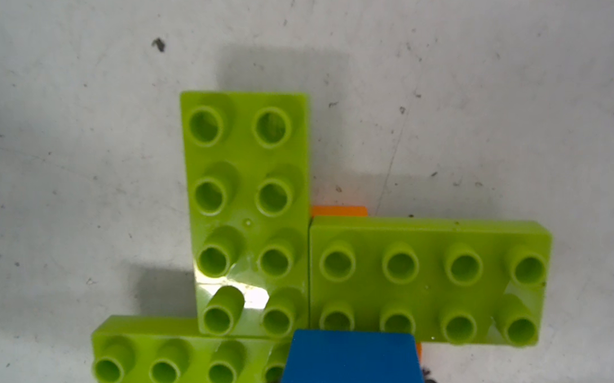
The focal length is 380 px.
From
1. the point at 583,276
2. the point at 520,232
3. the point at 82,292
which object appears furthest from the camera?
the point at 82,292

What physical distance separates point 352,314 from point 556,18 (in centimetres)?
9.5

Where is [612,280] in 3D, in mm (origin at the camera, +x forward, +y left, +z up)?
(111, -99, -27)

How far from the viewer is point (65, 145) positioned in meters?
0.127

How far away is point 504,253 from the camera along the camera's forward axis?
9.3 centimetres

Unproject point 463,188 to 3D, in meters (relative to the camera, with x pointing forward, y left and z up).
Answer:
(0.112, -0.049, 0.001)

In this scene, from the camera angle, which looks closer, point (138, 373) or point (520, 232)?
point (520, 232)

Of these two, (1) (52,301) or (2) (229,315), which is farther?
(1) (52,301)

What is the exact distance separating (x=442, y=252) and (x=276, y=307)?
46 mm

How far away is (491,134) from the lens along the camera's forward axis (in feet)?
0.352

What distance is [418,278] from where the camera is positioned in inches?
3.86

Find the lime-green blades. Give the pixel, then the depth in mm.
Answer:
(247, 199), 101 mm

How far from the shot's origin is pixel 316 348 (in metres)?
0.092

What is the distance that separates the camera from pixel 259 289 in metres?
0.106

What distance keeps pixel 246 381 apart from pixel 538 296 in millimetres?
85

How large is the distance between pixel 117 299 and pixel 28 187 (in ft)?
0.140

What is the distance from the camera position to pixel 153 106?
12.0cm

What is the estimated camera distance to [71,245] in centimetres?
13.5
